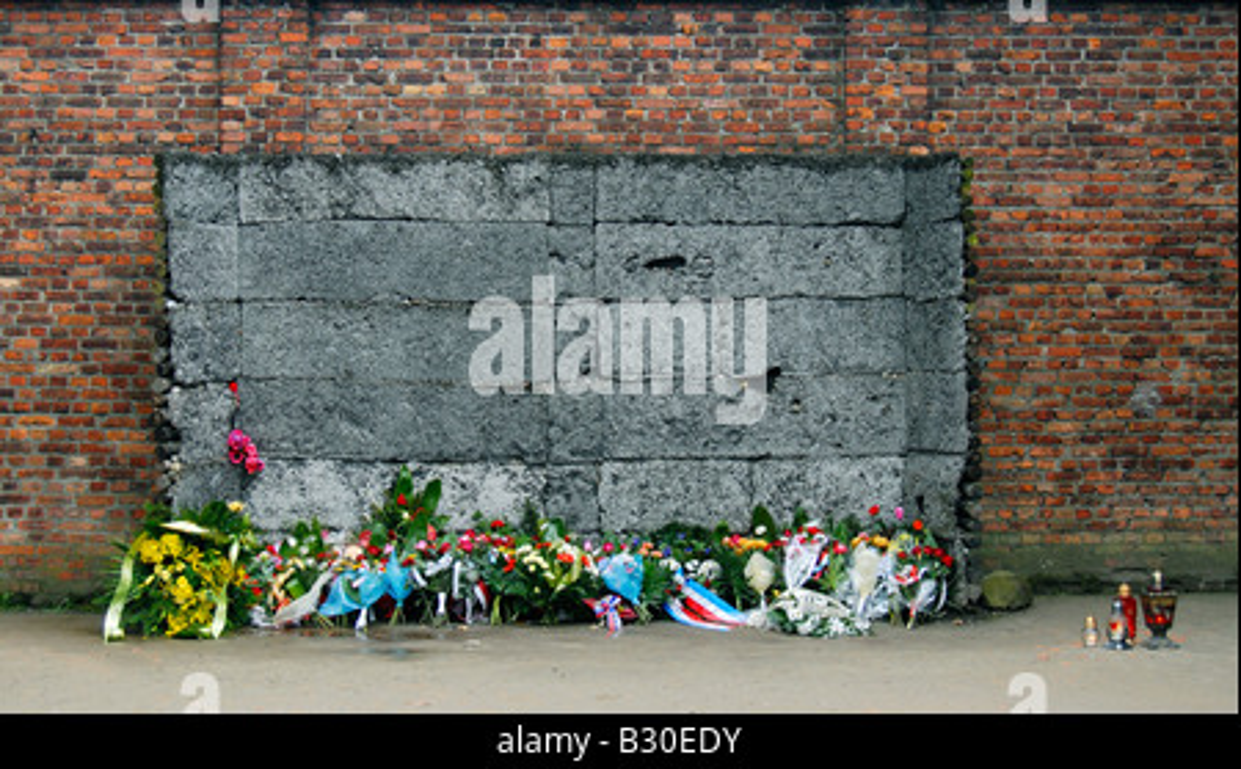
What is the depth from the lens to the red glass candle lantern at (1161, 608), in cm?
667.8
